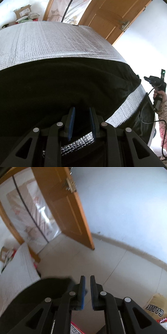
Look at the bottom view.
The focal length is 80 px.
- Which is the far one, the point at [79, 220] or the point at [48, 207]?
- The point at [48, 207] sits farther back.
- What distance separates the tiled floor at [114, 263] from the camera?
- 93.3 centimeters.
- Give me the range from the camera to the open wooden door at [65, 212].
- Maybe 102.2 centimeters.
